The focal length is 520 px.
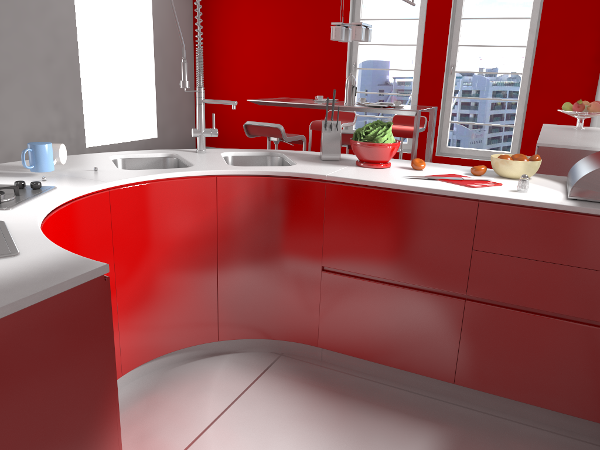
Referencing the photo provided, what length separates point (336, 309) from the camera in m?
2.25

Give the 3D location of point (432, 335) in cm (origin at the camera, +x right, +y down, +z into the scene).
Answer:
(53, 44, 208)

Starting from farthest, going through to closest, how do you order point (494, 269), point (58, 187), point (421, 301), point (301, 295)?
1. point (301, 295)
2. point (421, 301)
3. point (494, 269)
4. point (58, 187)

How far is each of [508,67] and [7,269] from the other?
6.37 m

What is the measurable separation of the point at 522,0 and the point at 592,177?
5.12 metres

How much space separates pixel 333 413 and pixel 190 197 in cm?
103

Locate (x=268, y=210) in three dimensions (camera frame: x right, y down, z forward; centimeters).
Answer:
(-14, -6, 222)

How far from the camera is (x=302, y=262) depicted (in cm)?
226

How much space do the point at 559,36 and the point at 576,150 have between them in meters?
3.13

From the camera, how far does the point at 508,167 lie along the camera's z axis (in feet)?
7.02

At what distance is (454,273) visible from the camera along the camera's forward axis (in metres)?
1.99

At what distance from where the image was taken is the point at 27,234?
1.26m

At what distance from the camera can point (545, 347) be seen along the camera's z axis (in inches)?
75.0

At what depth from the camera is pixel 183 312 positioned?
224cm

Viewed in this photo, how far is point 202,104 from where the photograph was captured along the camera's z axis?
249 cm

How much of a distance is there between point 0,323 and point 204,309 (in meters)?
1.42

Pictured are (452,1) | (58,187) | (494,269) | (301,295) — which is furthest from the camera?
(452,1)

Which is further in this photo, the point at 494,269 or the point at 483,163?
the point at 483,163

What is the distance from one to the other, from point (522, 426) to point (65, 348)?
173 centimetres

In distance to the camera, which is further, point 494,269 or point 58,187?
point 494,269

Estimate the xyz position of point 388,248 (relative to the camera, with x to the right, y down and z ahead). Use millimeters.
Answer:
(353, 93, 2077)

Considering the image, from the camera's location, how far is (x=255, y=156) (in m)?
2.66

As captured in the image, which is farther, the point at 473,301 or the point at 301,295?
the point at 301,295
